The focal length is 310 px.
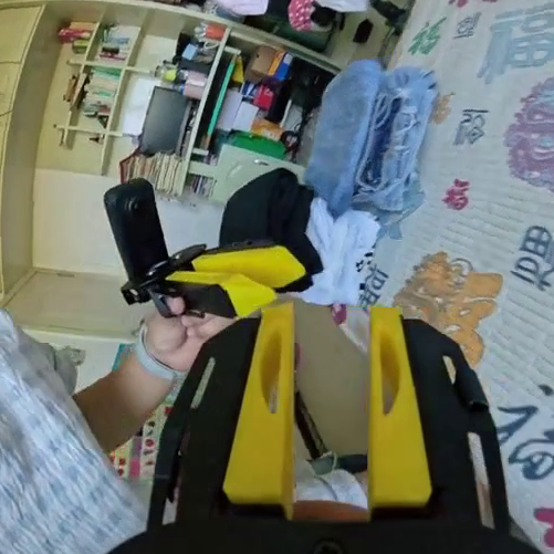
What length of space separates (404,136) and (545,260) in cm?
32.5

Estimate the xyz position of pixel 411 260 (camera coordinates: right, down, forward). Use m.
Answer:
(0.222, -0.032, 0.485)

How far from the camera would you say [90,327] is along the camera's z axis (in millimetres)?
2079

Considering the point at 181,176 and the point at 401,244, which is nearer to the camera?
the point at 401,244

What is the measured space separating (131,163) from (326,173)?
1.96m

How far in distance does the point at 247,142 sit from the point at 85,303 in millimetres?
1805

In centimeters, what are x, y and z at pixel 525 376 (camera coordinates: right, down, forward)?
(27.4, 10.6, 25.8)

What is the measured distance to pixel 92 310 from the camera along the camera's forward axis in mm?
2312

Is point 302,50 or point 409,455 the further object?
point 302,50

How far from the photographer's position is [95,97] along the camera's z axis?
2090 millimetres

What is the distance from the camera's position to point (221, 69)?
6.327 feet

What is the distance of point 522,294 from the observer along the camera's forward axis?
286 mm

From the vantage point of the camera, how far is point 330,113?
585 millimetres

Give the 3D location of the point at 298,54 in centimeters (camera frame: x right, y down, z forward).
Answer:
(7.9, -153.4, 187.2)

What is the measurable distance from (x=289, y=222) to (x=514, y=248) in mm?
352

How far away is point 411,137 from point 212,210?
229.9 centimetres

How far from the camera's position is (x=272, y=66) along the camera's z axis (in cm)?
189.6

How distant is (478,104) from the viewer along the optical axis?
0.38 m

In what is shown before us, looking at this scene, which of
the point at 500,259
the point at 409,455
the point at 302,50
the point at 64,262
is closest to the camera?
the point at 409,455

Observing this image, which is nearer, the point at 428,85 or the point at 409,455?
the point at 409,455

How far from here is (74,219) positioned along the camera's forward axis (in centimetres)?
258.1

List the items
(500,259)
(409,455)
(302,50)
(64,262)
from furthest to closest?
(64,262), (302,50), (500,259), (409,455)

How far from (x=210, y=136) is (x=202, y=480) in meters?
2.31
